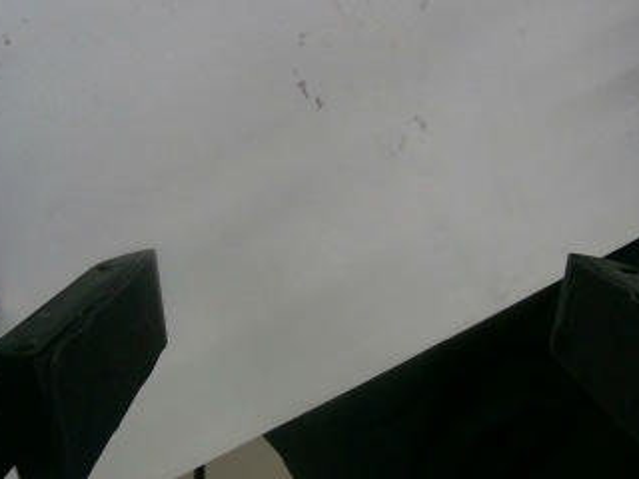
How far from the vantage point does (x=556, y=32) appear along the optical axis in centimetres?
21.3

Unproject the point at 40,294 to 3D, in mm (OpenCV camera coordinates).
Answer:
(-138, 27, 211)

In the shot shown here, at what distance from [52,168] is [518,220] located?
0.238 metres

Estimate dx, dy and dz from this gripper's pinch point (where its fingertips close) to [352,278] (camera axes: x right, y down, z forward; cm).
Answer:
(1.0, 1.4, 12.3)

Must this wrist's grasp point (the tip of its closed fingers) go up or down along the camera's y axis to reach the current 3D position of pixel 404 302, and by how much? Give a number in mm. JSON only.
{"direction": "down", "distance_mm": 28}

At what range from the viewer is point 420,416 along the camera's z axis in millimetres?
378

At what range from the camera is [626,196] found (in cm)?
24.9

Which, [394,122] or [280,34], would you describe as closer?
[280,34]

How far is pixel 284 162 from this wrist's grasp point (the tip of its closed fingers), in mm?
110

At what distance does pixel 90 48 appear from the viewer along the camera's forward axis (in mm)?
182

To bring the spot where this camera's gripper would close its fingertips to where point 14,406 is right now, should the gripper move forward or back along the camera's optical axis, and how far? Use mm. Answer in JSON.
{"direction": "back", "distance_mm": 55}

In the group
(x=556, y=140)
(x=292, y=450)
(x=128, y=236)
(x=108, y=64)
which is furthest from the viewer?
(x=292, y=450)

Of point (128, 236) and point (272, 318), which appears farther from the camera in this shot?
point (272, 318)

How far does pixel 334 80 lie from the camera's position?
203 millimetres

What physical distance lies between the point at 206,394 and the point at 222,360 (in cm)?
2.4

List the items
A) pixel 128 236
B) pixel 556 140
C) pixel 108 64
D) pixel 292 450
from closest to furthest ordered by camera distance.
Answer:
1. pixel 108 64
2. pixel 128 236
3. pixel 556 140
4. pixel 292 450

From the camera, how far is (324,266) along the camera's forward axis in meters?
0.232

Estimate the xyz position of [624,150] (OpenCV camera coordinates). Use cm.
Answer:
(16.8, -4.9, 23.9)

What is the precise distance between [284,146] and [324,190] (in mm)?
30

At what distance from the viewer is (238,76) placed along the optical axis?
19.6cm

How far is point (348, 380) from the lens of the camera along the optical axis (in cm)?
25.7

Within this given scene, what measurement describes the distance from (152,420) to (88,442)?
7.79 inches

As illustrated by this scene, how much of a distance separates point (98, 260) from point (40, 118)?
6.9 cm

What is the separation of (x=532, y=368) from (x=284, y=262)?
25.6 centimetres

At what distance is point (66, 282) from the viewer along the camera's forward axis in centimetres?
21.1

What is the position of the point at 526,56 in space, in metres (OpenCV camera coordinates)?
(0.102, -0.090, 0.214)

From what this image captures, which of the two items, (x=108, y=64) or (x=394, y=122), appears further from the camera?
(x=394, y=122)
